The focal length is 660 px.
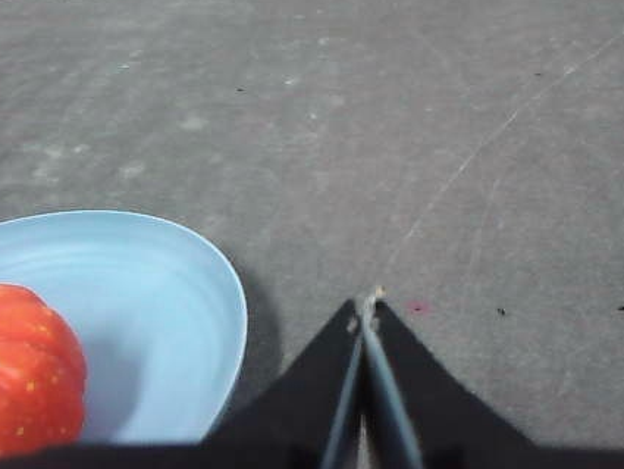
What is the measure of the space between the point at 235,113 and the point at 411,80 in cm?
13.2

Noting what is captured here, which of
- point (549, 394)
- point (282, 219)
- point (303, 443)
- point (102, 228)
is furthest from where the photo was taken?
point (282, 219)

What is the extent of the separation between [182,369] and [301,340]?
0.050m

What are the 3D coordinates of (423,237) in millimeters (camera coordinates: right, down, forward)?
(57, 2, 336)

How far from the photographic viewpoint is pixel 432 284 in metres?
0.309

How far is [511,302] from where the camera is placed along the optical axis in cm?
29.4

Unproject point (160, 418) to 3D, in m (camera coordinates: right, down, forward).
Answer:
(-0.058, 0.070, 0.267)

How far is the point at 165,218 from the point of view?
379 mm

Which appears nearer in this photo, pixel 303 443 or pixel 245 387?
pixel 303 443

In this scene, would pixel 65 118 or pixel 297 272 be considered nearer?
pixel 297 272

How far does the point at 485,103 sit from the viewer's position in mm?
442

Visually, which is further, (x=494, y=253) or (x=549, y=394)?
(x=494, y=253)

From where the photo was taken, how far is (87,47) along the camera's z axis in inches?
23.90

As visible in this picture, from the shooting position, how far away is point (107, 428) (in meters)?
0.267

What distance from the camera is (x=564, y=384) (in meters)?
0.256

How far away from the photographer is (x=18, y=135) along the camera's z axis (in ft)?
1.571

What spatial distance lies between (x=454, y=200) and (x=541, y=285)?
3.06 inches

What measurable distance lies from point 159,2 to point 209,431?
56.2 cm

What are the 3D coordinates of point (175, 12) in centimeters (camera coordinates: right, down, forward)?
(-13.7, -22.3, 66.7)

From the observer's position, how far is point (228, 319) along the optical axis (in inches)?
11.39

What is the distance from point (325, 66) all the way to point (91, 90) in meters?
0.183

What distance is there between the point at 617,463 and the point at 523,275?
26.0 centimetres

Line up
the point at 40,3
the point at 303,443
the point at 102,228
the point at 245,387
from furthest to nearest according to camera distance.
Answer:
the point at 40,3 > the point at 102,228 > the point at 245,387 > the point at 303,443
